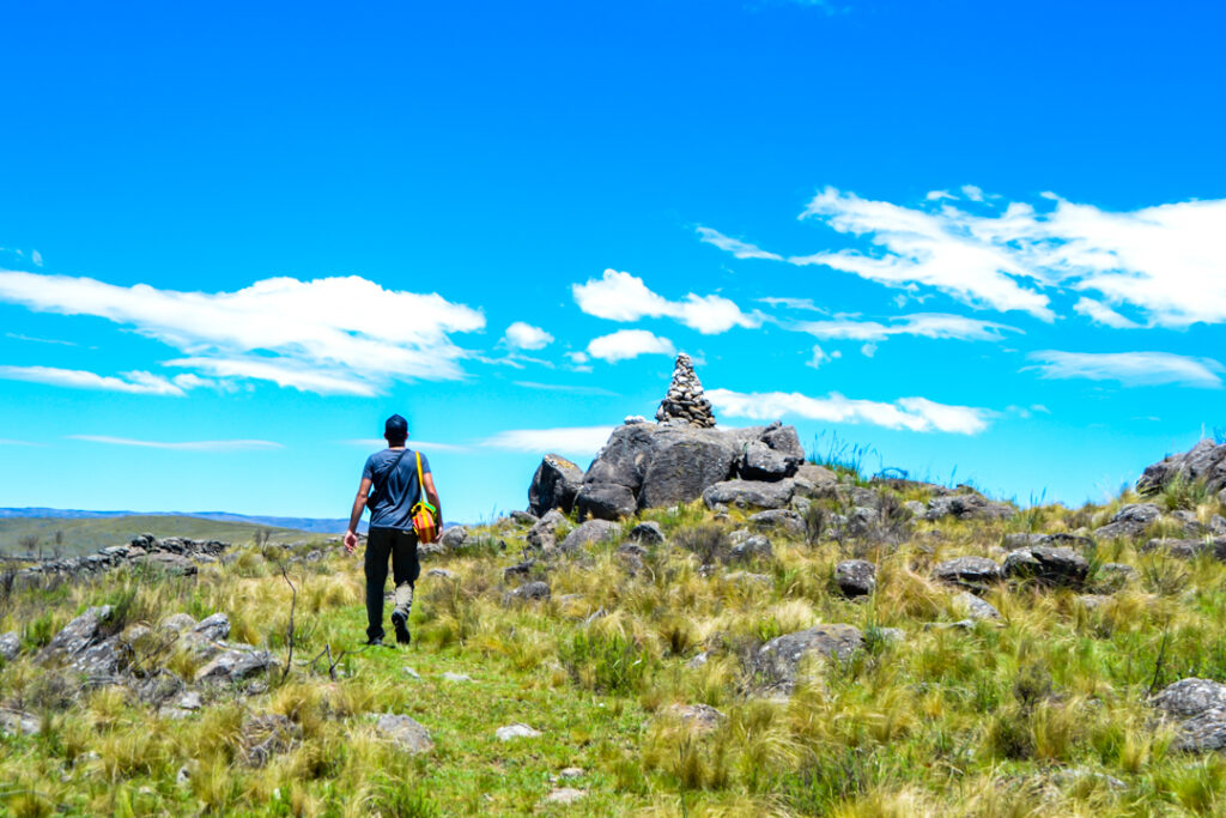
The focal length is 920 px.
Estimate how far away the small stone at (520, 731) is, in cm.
700.8
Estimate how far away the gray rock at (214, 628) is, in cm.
866.4
